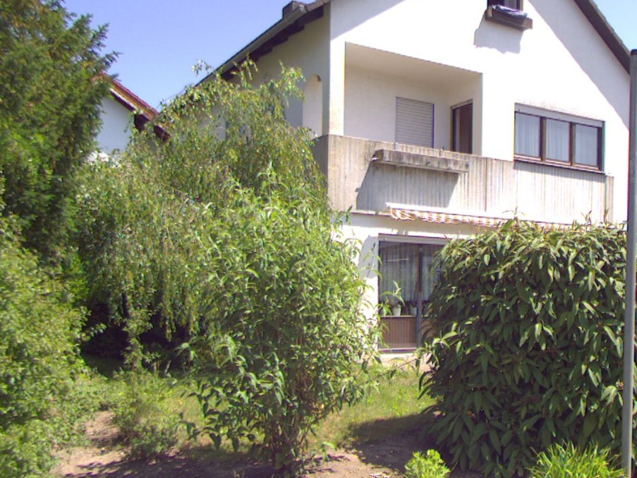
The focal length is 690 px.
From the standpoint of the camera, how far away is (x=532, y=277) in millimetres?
5261

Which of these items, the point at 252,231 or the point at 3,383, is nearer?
the point at 3,383

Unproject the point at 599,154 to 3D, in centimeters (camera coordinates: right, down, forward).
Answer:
(625, -181, 1518)

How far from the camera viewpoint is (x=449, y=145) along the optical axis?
14315mm

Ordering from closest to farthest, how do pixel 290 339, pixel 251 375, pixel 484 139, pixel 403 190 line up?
pixel 251 375, pixel 290 339, pixel 403 190, pixel 484 139

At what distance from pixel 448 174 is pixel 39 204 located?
717 centimetres

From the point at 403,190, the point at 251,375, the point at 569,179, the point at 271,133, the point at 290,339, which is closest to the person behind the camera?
the point at 251,375

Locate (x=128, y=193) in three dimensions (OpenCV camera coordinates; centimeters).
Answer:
(-261, -60, 991)

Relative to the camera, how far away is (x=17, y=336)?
391 cm

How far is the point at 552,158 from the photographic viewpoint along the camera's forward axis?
14471 millimetres

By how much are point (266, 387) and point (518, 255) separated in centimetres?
206

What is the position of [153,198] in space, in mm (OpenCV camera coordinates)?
(-2265, -519, 9892)

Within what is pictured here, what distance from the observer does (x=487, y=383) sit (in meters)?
5.38

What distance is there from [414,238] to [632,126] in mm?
8524

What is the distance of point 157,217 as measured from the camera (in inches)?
384

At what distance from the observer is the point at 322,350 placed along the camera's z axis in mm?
4465

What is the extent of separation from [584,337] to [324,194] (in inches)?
262

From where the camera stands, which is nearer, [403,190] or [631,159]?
[631,159]

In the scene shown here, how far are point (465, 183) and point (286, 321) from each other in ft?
29.6

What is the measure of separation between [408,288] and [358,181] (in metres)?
2.36

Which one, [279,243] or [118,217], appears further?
[118,217]

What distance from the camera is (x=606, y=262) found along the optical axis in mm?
5087

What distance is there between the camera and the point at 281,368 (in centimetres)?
451
